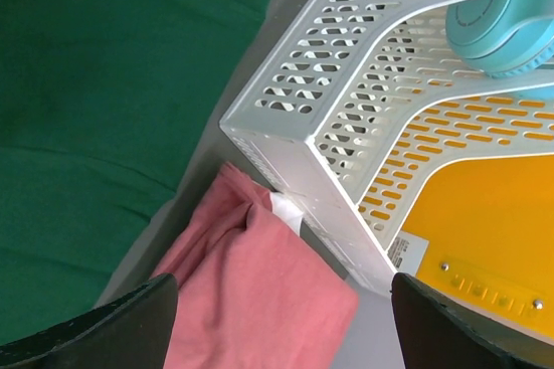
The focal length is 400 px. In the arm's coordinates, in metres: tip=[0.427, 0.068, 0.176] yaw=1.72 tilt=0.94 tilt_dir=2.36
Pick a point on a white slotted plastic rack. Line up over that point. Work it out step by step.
White slotted plastic rack: pixel (314, 94)
Where the gripper would land: (103, 197)
Offset right in the picture: about 0.120 m
Offset up in the picture: about 0.061 m
Picture right, in the arm's axes = (cos(yaw), sin(yaw)) = (cos(1.72), sin(1.72)) = (-0.149, 0.989)
Picture up, in the arm's axes = (-sin(yaw), cos(yaw)) = (-0.989, -0.149)
Move = offset right * picture right + offset up * picture up = 0.120 * (-0.149, 0.989) + 0.061 * (-0.989, -0.149) = (-0.078, 0.110) m
Target = tip + move = (0.427, 0.068) + (-0.078, 0.110) = (0.349, 0.178) m
Distance to move = sqrt((-0.078)^2 + 0.110^2) = 0.135 m
Lined up already (within 0.02 m)? 0.135 >= 0.02, so no
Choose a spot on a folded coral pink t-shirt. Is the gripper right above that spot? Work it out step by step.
Folded coral pink t-shirt: pixel (243, 325)
Where the gripper would land: (103, 197)
Offset right in the picture: about 0.065 m
Offset up in the picture: about -0.103 m
Picture right, in the arm's axes = (cos(yaw), sin(yaw)) = (cos(1.72), sin(1.72)) = (-0.149, 0.989)
Picture up, in the arm's axes = (-sin(yaw), cos(yaw)) = (-0.989, -0.149)
Move = offset right * picture right + offset up * picture up = 0.065 * (-0.149, 0.989) + (-0.103) * (-0.989, -0.149) = (0.092, 0.080) m
Target = tip + move = (0.427, 0.068) + (0.092, 0.080) = (0.519, 0.148) m
Distance to move = sqrt(0.092^2 + 0.080^2) = 0.122 m
Lined up (within 0.02 m)? 0.122 >= 0.02, so no
